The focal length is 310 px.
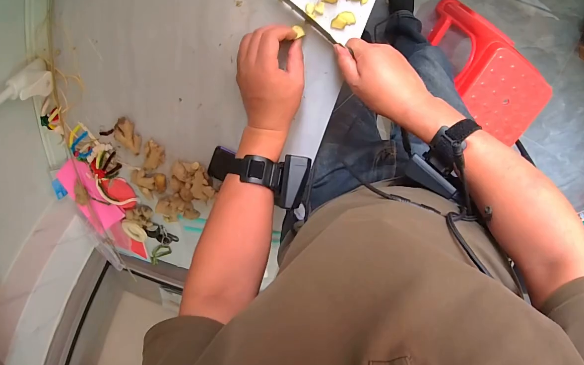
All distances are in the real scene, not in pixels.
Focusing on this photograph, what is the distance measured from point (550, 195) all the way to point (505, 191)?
0.163ft

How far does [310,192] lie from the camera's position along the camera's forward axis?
0.533 metres

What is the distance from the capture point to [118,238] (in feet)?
2.633

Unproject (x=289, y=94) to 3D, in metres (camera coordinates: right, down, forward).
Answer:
(-0.005, -0.109, 0.373)

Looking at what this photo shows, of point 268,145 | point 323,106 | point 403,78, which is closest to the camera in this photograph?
point 403,78

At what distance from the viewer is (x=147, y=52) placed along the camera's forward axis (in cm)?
43.5

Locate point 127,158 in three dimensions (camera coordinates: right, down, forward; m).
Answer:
(-0.354, -0.051, 0.584)

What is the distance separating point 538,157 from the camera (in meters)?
1.294

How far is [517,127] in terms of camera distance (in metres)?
0.751

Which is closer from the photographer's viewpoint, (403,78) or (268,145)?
(403,78)

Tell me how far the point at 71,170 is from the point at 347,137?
2.196 feet

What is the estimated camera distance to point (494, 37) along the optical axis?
2.141 ft

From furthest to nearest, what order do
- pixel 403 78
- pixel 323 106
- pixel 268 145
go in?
1. pixel 323 106
2. pixel 268 145
3. pixel 403 78

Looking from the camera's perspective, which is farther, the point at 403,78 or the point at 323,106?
the point at 323,106

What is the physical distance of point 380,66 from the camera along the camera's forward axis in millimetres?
333

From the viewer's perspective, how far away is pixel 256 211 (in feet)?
1.243

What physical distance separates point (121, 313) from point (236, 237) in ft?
2.939

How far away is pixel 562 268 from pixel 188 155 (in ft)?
1.933

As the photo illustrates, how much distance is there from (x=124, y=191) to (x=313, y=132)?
479 mm

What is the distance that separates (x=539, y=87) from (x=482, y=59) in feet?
0.695

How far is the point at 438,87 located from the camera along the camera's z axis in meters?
0.568

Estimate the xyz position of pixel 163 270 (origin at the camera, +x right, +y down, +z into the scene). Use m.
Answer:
(-0.409, 0.265, 0.864)
